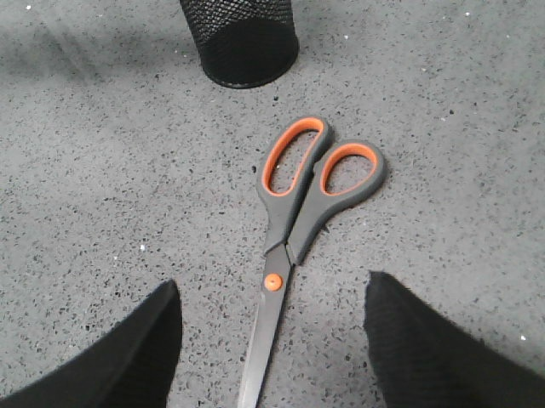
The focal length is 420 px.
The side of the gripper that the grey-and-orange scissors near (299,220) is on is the right.
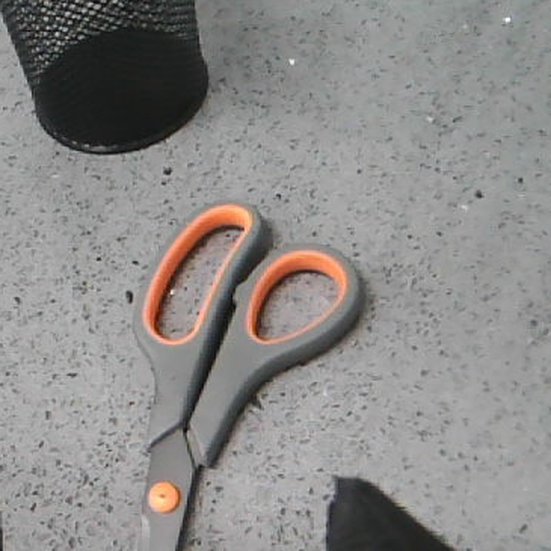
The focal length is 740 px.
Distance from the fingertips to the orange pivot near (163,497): 11.9 centimeters.
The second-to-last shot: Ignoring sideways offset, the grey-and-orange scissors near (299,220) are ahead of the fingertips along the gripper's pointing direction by 13.1 centimeters.
